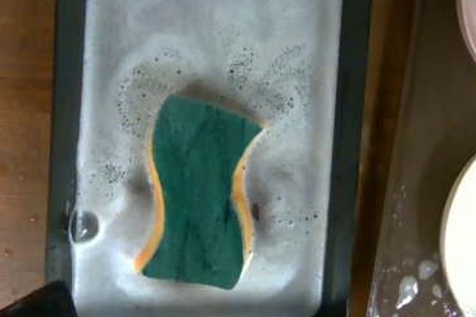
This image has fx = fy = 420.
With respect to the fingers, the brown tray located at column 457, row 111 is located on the right.
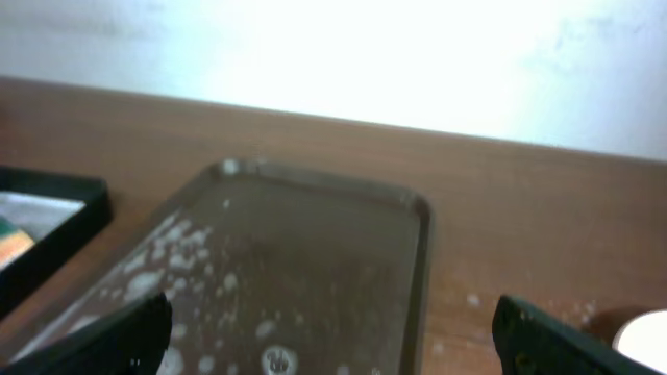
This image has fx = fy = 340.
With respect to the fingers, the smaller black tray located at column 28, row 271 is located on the left.
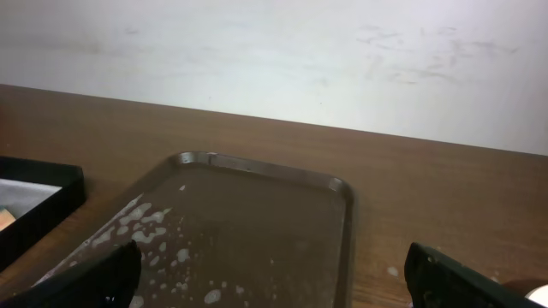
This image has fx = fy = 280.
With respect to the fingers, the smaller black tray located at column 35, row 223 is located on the left.
